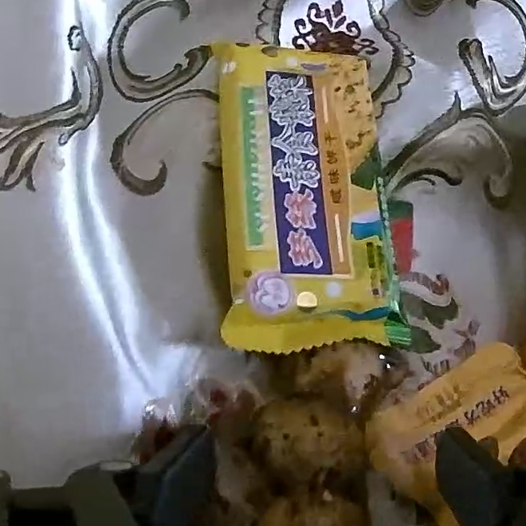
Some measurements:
<question>Down or up: in the picture, where is the yellow biscuit pack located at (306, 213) compared with the egg packet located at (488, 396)?</question>
<answer>Up</answer>
<question>Horizontally in the photo, is the path from the yellow biscuit pack to the egg packet to the right or to the left?</question>
<answer>Right</answer>
<question>Looking at the gripper camera image, is the yellow biscuit pack narrower than 2.3 centimetres? Return a boolean.</question>
<answer>False</answer>
